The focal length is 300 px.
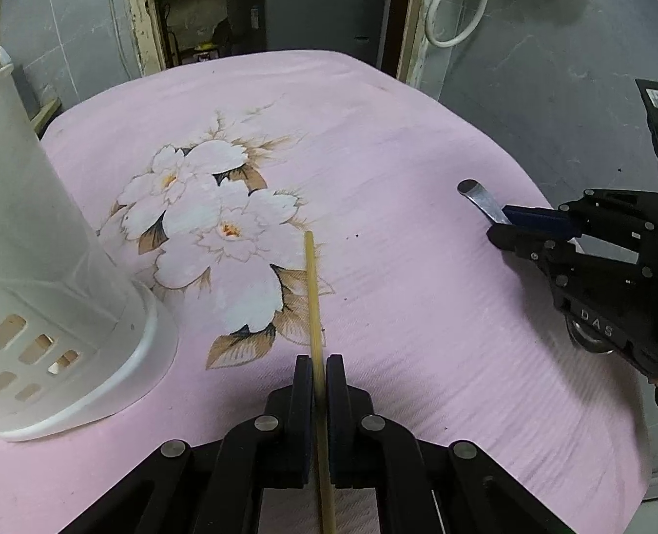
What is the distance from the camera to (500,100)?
2.071ft

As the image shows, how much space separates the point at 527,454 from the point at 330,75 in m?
0.385

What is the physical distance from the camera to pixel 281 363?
0.396 ft

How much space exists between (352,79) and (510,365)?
1.046 feet

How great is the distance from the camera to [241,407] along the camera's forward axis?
10.8 centimetres

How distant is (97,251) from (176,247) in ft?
0.244

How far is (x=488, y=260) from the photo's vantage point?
0.162m

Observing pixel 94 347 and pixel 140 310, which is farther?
pixel 140 310

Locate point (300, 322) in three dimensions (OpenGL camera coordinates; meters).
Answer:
(-0.013, -0.025, -0.134)

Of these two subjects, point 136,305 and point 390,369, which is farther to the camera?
point 390,369

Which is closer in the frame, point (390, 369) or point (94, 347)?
point (94, 347)

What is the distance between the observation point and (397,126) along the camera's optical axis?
0.766ft

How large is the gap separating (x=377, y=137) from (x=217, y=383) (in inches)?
8.13

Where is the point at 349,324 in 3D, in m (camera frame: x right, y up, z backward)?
(0.009, -0.026, -0.135)

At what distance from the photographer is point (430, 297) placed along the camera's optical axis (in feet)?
0.480

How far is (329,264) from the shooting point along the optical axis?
0.507 feet

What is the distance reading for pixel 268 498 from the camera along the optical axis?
87 mm

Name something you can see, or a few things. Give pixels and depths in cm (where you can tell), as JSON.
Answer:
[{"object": "pink floral cloth", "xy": [411, 300], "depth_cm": 14.5}, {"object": "wooden chopstick", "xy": [313, 295], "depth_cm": 14.3}, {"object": "white utensil holder", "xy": [6, 231]}]
